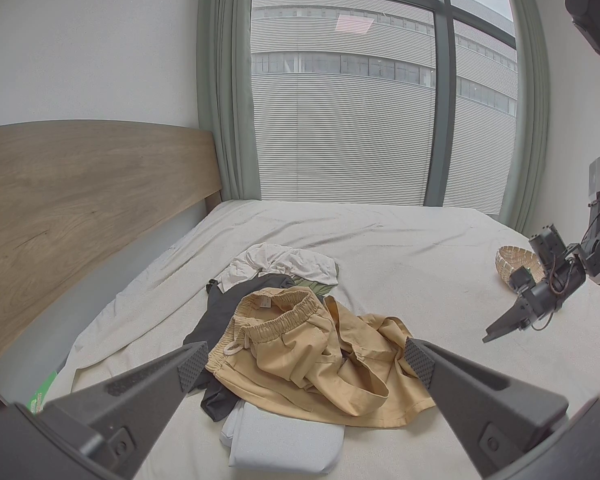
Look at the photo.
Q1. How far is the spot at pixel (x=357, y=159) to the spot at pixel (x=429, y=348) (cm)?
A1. 153.0cm

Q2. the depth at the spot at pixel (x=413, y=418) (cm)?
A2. 23.4cm

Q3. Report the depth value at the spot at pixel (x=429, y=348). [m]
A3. 0.079m

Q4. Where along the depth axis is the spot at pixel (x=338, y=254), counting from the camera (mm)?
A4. 730mm

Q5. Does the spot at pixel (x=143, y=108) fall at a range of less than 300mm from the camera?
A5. no

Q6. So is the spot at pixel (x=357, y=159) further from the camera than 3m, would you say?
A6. no

